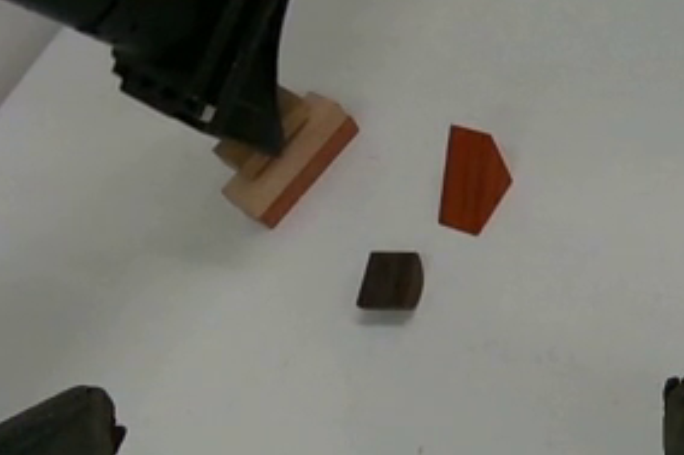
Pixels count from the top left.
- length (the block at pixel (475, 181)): 2.3 inches
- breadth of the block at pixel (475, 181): 1.5 inches
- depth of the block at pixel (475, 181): 21.1 inches
